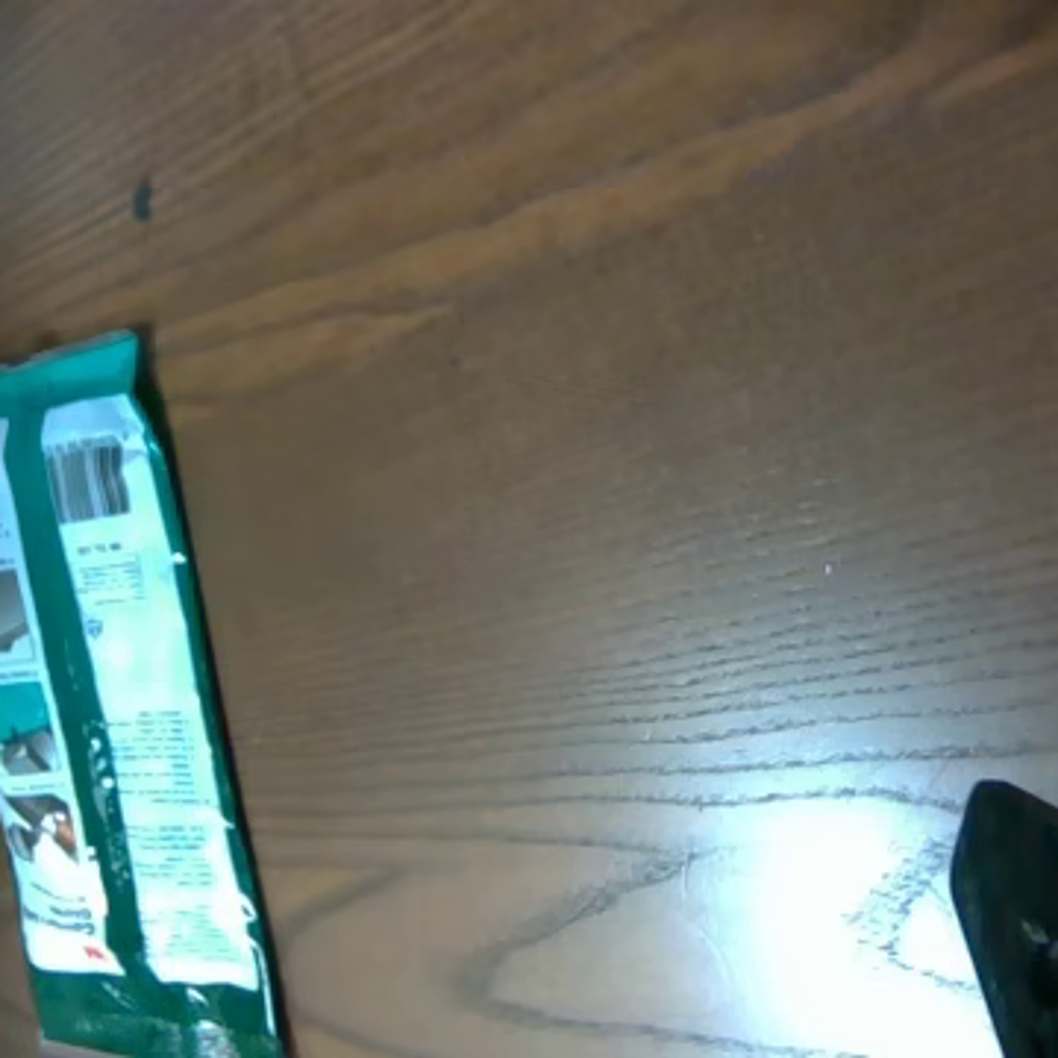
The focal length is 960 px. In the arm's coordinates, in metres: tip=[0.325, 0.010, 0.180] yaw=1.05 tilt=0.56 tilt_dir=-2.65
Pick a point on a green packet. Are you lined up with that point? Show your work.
Green packet: at (63, 545)
Where the gripper would land: (789, 566)
Offset right in the image ≈ -0.273 m
Offset up in the image ≈ -0.014 m (measured parallel to the ground, though from here the point appears above the landing spot)
Image right, in the arm's axes = (cos(yaw), sin(yaw)) = (cos(1.05), sin(1.05)) = (0.498, 0.867)
Image up, in the arm's axes = (-sin(yaw), cos(yaw)) = (-0.867, 0.498)
Move = offset right · image right + offset up · image up = -0.273 · (0.498, 0.867) + (-0.014) · (-0.867, 0.498) = (-0.124, -0.244) m
Target = tip + move = (0.325, 0.010) + (-0.124, -0.244) = (0.201, -0.234) m
Length of the move = √((-0.124)² + (-0.244)²) = 0.274 m
Lined up (within 0.02 m)? 0.274 ≥ 0.02, so no
